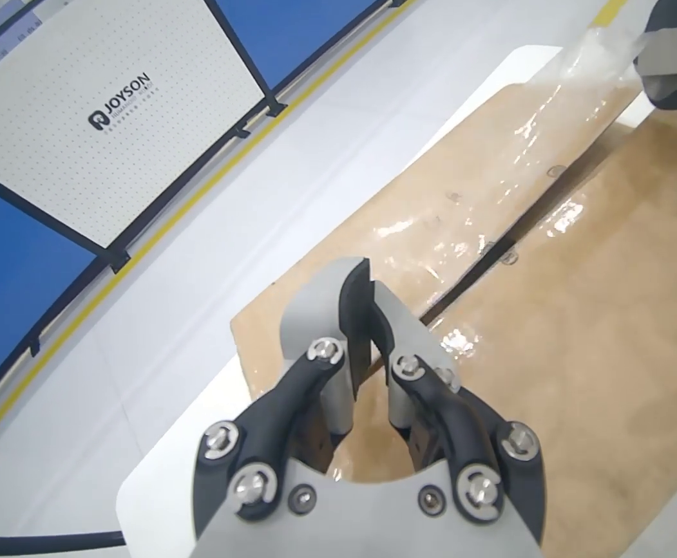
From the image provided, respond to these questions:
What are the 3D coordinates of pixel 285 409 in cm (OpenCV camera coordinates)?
(-1.3, 3.3, 7.7)

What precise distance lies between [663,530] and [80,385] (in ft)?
6.953

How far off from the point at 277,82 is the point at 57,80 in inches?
48.70

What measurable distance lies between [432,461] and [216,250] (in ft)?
5.744

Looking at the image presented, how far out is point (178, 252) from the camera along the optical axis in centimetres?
182.8

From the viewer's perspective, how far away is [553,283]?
0.143m

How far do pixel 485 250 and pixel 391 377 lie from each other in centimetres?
11.1

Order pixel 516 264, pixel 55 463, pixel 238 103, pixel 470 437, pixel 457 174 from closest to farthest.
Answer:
pixel 470 437 < pixel 516 264 < pixel 457 174 < pixel 55 463 < pixel 238 103

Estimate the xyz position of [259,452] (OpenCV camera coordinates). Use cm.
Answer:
(-1.7, 3.8, 6.7)

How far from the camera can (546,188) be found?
163mm

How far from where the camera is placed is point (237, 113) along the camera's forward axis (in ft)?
6.933

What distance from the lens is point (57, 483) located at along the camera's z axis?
1.327m

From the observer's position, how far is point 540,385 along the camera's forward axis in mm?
128

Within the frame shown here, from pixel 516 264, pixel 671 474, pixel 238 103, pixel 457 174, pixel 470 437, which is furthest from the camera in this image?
pixel 238 103

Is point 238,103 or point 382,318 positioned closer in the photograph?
point 382,318

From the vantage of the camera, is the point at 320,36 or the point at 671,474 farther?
the point at 320,36

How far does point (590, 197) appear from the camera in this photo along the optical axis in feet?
0.500

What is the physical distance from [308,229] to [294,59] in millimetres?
1520

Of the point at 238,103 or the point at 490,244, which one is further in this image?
the point at 238,103

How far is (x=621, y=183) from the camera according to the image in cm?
15.0

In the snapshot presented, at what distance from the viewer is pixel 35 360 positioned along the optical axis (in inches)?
75.17

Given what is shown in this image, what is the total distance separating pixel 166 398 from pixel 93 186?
4.310ft

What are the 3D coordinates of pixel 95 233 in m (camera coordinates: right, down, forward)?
(-1.449, -0.268, 1.903)
